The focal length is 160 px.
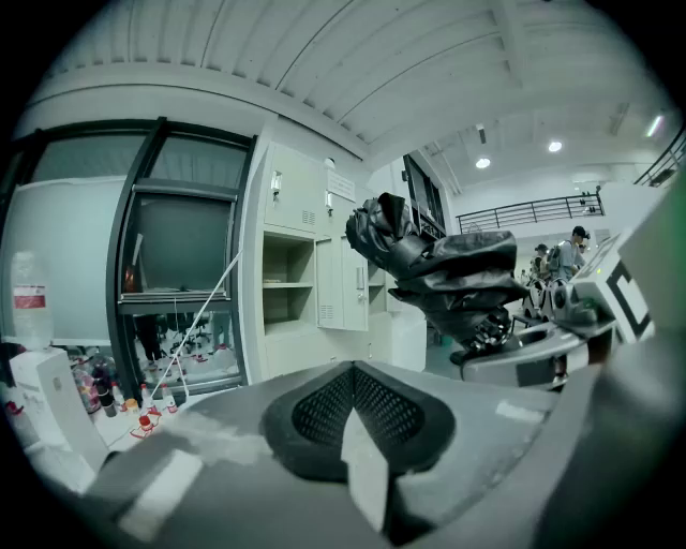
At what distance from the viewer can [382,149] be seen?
56.15 inches

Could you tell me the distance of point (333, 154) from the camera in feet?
4.516

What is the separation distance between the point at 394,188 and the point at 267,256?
6.511 ft

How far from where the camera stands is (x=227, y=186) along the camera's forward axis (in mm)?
1045

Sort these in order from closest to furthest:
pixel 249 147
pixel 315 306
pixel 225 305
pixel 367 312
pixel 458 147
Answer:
1. pixel 367 312
2. pixel 315 306
3. pixel 225 305
4. pixel 249 147
5. pixel 458 147

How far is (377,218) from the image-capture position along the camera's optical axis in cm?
18.7

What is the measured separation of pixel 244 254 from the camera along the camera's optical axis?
30.20 inches

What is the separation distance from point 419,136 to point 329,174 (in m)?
1.088

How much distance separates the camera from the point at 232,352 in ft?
3.971

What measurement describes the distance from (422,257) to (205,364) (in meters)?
1.851

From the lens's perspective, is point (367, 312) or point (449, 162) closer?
point (367, 312)

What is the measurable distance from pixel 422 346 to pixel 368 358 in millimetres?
832

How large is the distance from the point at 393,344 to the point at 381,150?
1862mm

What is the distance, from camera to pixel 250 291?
1.999 ft

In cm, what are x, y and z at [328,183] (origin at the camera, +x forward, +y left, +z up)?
(81.1, 9.4, 50.6)

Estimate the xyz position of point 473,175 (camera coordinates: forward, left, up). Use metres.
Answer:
(4.236, -4.459, 3.542)

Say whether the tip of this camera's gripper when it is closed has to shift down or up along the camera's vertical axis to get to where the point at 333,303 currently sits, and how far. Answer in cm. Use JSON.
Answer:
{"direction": "down", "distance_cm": 6.7}

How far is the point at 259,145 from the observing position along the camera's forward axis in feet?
3.109

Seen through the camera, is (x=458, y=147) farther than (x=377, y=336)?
Yes

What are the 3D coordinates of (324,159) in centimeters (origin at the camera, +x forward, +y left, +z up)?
(130.0, 19.9, 108.6)

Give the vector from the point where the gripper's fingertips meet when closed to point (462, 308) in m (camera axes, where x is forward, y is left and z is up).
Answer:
(0.010, -0.092, 0.026)

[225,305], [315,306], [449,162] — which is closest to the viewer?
[315,306]

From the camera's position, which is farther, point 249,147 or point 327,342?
point 249,147

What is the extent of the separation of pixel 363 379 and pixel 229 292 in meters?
1.234

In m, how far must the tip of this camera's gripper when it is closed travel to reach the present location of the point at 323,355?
0.701

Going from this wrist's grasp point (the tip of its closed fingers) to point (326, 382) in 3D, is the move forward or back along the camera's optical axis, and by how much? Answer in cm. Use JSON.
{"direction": "back", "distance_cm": 3.1}

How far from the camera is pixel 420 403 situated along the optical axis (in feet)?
0.175
